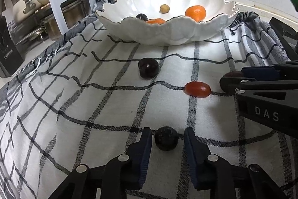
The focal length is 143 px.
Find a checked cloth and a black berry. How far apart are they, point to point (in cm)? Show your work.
Checked cloth: pixel (108, 146), depth ≈ 12.8 cm
Black berry: pixel (167, 138), depth ≈ 12.1 cm
Gap across the image ≈ 6.0 cm
Depth gap = 12.8 − 12.1 = 0.7 cm
Distance = √(gap across the image² + depth gap²) = √(6.0² + 0.7²) = 6.0 cm
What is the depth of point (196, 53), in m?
0.218
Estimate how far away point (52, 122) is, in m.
0.145
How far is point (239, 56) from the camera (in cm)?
21.4
